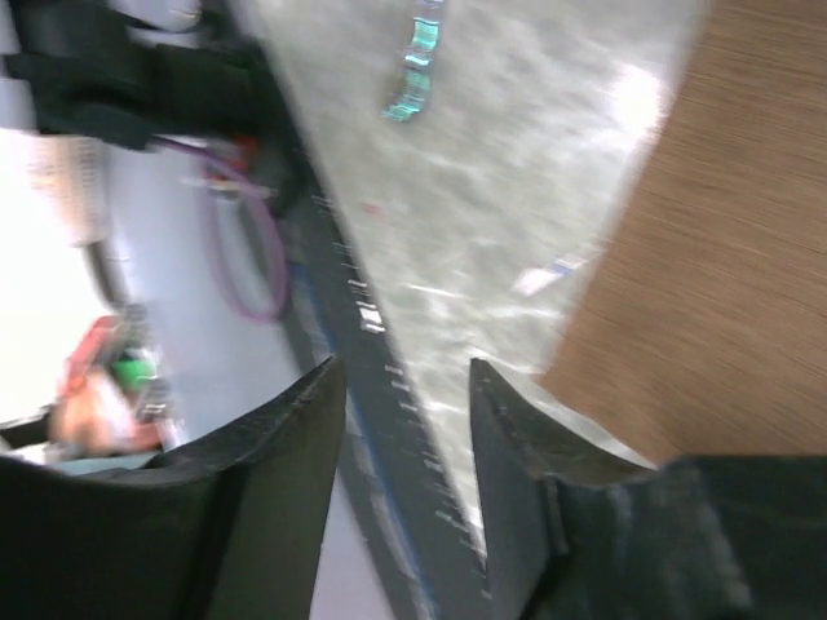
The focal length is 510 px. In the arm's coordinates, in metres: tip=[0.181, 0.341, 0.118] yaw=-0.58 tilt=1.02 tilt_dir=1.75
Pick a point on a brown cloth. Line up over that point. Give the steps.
Brown cloth: at (693, 351)
Going straight down, the gripper lands at: (586, 319)
Offset right in the image ≈ 0.044 m
Offset up in the image ≈ -0.003 m
Image right, in the arm's axes = (cos(yaw), sin(yaw)) = (cos(-0.58), sin(-0.58)) = (0.836, -0.548)
Image up, in the arm's axes = (-sin(yaw), cos(yaw)) = (0.548, 0.836)
Move = offset right · image right + offset up · image up = 0.044 · (0.836, -0.548) + (-0.003) · (0.548, 0.836) = (0.035, -0.027) m
Goal = tip + move = (0.181, 0.341) + (0.035, -0.027) = (0.216, 0.314) m
Distance to move = √(0.035² + (-0.027)²) = 0.044 m
Already lined up (within 0.02 m)? 0.044 ≥ 0.02, so no
